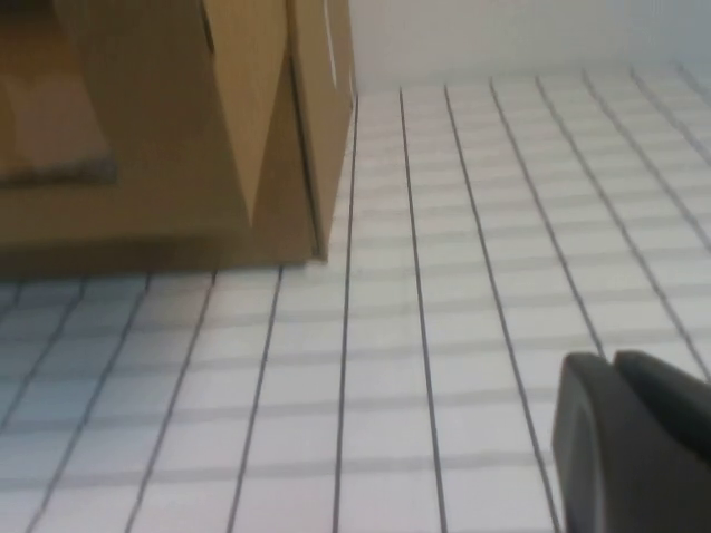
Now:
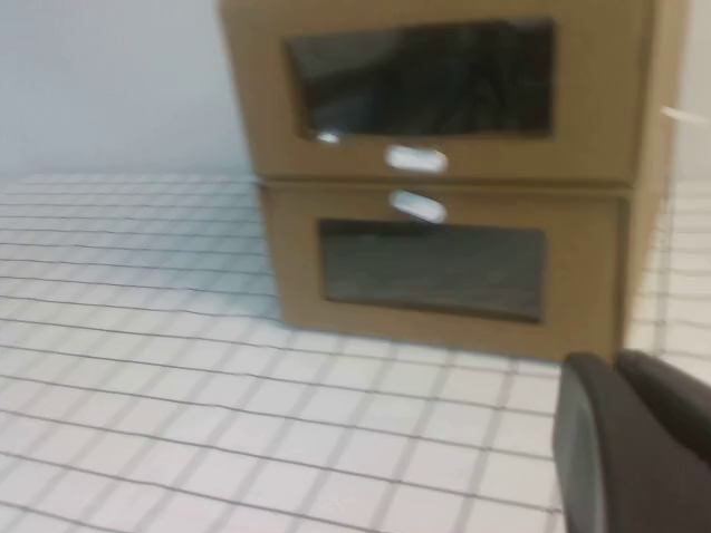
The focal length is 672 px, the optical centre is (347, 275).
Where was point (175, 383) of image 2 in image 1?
out of view
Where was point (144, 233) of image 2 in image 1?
out of view
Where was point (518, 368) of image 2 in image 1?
[216, 279]
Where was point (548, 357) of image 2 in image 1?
[245, 264]
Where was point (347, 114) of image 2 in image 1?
out of view
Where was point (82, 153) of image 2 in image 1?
out of view
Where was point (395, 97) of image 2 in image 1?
out of view
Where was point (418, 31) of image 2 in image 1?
out of view
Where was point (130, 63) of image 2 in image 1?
out of view
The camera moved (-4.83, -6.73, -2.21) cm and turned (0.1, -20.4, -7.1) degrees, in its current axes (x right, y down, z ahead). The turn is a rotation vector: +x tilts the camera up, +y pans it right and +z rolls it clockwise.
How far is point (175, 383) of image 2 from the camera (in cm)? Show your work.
Match in image 1: out of view, so can't triangulate
Depth ~ 56.1 cm
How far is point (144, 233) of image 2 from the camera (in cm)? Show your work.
Match in image 1: out of view, so can't triangulate
Depth ~ 85.8 cm
